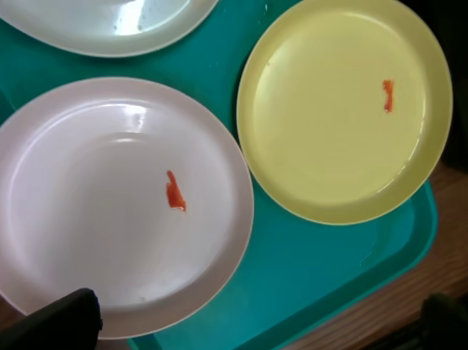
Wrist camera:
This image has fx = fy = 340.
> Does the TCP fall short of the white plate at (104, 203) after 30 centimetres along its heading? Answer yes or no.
No.
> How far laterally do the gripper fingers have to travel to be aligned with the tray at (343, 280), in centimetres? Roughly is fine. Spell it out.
Right eight centimetres.
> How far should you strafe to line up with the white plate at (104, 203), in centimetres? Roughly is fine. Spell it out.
Left eleven centimetres.
